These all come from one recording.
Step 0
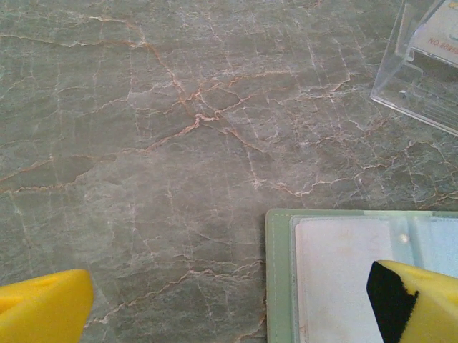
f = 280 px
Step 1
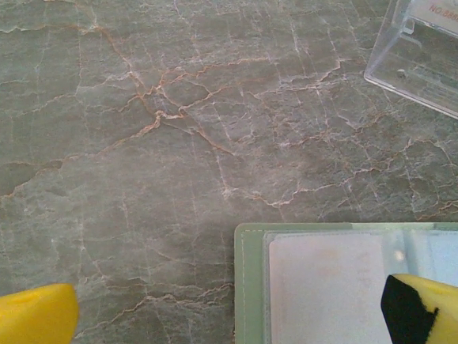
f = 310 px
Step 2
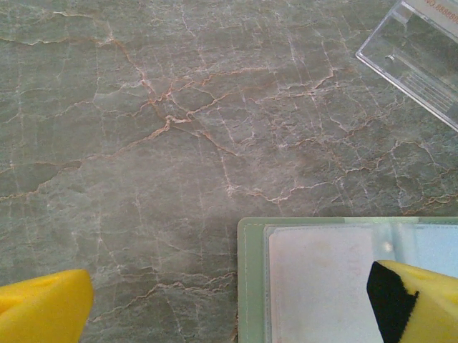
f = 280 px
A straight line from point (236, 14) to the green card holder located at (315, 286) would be 170 mm long.
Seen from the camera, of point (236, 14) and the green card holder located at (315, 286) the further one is point (236, 14).
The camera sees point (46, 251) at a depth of 144 mm.
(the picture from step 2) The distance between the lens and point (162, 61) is 172 mm.
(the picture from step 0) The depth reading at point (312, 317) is 143 mm.
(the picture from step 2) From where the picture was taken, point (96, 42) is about 173 mm away.
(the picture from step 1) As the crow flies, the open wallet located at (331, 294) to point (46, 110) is 168 mm.
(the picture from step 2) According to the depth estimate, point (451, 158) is 167 mm from the camera.
